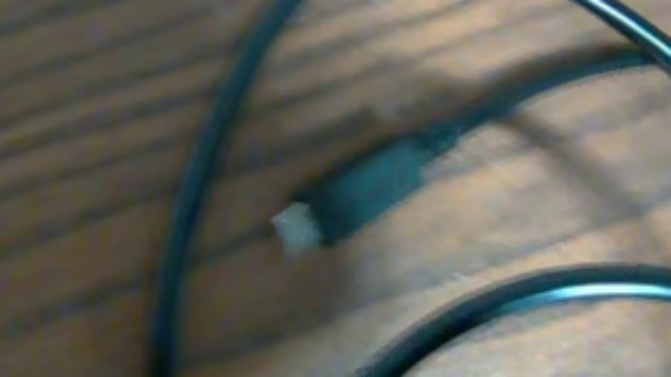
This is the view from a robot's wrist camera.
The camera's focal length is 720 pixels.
Checking: how far is point (326, 109) from my camera right now (inches)?
The depth is 5.1 in.
is point (96, 322) behind point (528, 111) depth-wise
Write 1 for yes and 0 for no.
0
Depth to point (244, 156), please. Give it in inches.
4.9 in.
Work out how far point (200, 251) is from the camera's viewpoint. Give it in inches.
Somewhere near 4.7 in.
How far is point (388, 120) from where the picture was taken (inches)?
That's 5.2 in.
Point (286, 302) — depth (inches)?
Somewhere near 4.9 in.
Measure the straight-line distance from point (96, 322) to point (200, 251). Give it in inches.
approx 0.8 in
